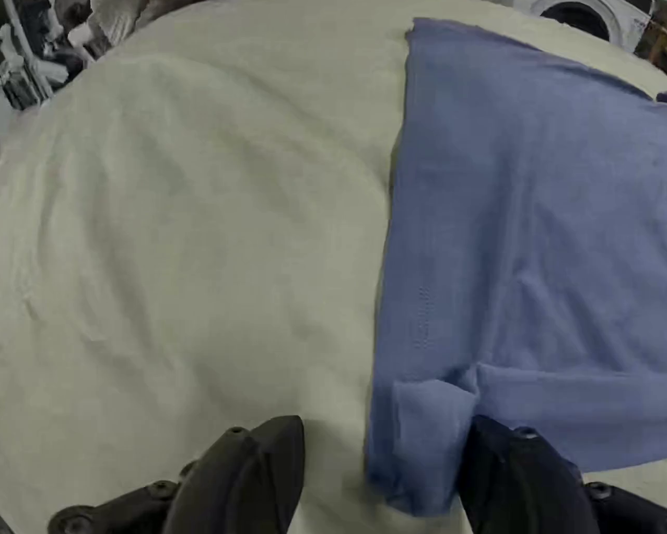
the point at (382, 95) to the point at (537, 88) straight line (millimetres): 167
further back: the point at (448, 33) or the point at (537, 88): point at (448, 33)
the point at (382, 95) distance to camera (millimetres): 199
dist the point at (175, 81) to the point at (448, 33) (millimetres): 305
